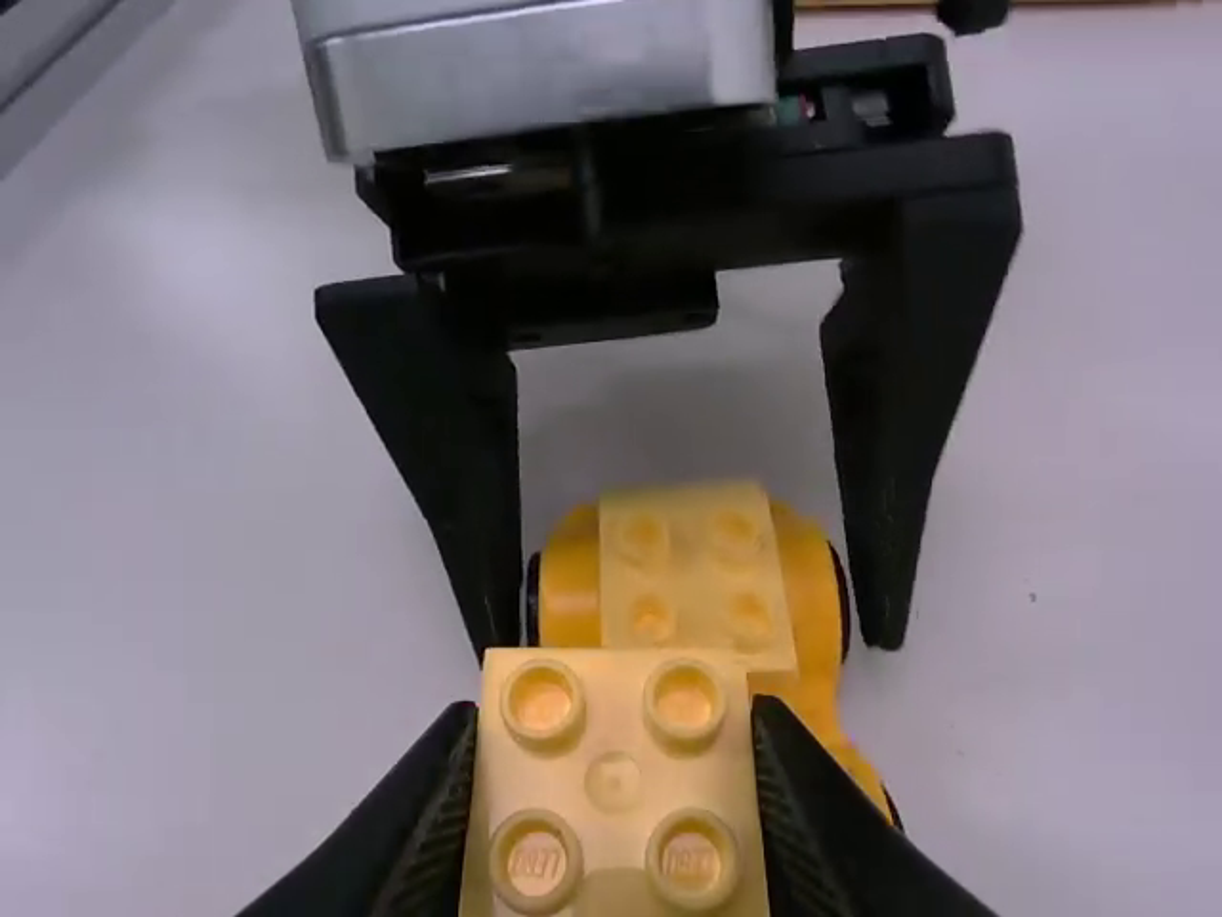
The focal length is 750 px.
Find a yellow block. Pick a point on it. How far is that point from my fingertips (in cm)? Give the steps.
Where the fingertips would meet: pixel (618, 742), depth: about 9.5 cm
Yellow block: pixel (613, 803), depth: about 8.3 cm
Forward = object depth - fingertip depth = 8.3 - 9.5 = -1.2 cm
Right of the fingertips: about -0.1 cm
Down from the fingertips: about 0.2 cm
Distance = sqrt(forward^2 + right^2 + down^2) = sqrt((-1.2)^2 + (-0.1)^2 + 0.2^2) = 1.2 cm
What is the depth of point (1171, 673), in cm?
15.6
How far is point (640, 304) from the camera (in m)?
0.159
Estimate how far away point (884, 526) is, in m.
0.130
